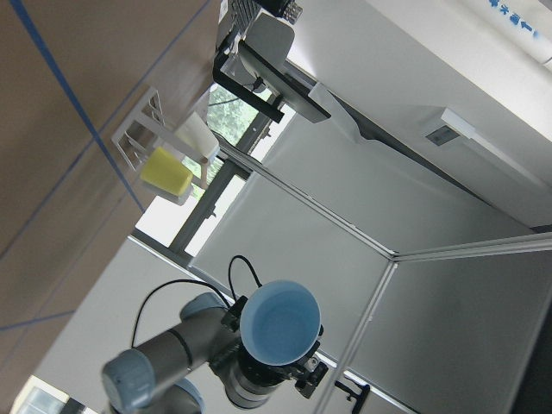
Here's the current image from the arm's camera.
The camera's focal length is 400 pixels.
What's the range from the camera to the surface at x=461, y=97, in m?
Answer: It's about 2.437 meters away.
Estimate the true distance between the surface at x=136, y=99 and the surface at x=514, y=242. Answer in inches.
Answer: Roughly 37.4 inches.
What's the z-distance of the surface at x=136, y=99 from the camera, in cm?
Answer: That's 75.9 centimeters.
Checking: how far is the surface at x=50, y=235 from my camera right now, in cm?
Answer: Looks like 77.0 centimeters.
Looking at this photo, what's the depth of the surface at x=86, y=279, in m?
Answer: About 1.252 meters from the camera.
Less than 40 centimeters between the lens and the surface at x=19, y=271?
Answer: no
